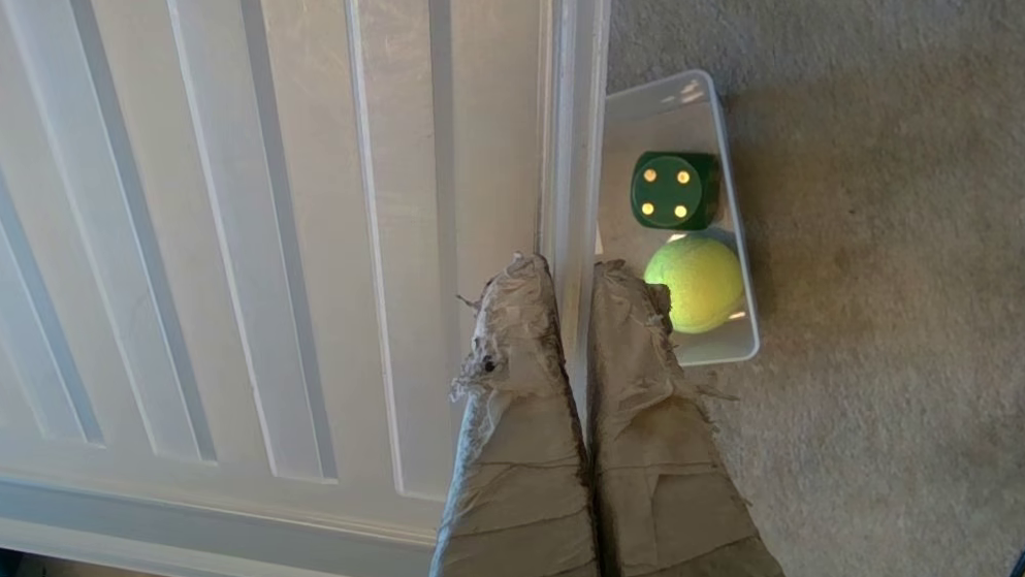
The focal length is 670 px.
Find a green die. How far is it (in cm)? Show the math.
Pixel: (674, 189)
Edge pixels: (629, 190), (718, 192)
Apparent size = √((718 - 629)² + (192 - 190)²) = 89 px
Physical size ≈ 5.9 cm
Distance = focal length × physical size / apparent size = 670 × 5.9 / 89 = 44.4 cm
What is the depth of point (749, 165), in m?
0.46
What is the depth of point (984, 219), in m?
0.41
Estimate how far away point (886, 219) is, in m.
0.43
